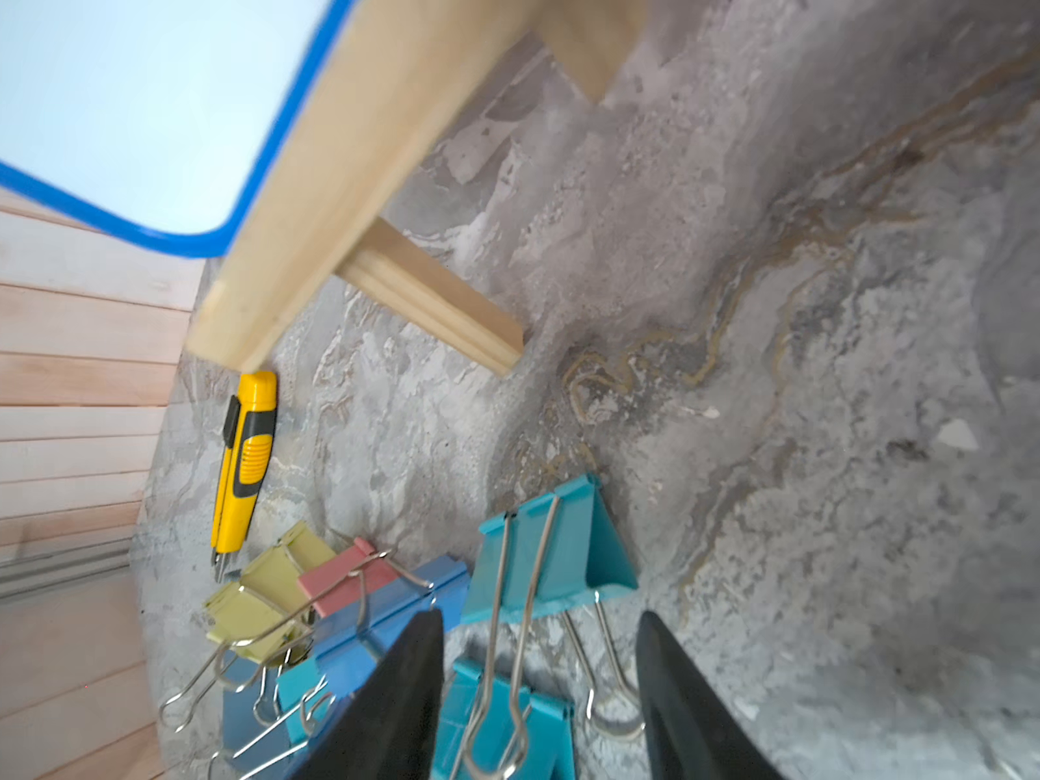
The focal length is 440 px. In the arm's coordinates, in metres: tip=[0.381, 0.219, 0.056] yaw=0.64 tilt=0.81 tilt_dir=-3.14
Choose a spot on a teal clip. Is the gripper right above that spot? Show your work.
Teal clip: at (556, 547)
Spot straight below the gripper: (623, 576)
Offset right in the picture ≈ -0.019 m
Offset up in the picture ≈ 0.004 m
Picture right, in the arm's axes = (cos(yaw), sin(yaw)) = (cos(0.64), sin(0.64)) = (0.802, 0.597)
Picture up, in the arm's axes = (-sin(yaw), cos(yaw)) = (-0.597, 0.802)
Move = offset right × picture right + offset up × picture up = -0.019 × (0.802, 0.597) + 0.004 × (-0.597, 0.802) = (-0.018, -0.008) m
Goal = tip + move = (0.381, 0.219) + (-0.018, -0.008) = (0.363, 0.211) m
Length of the move = √((-0.018)² + (-0.008)²) = 0.01970 m
Lined up (within 0.02 m)? 0.01970 < 0.02, so yes
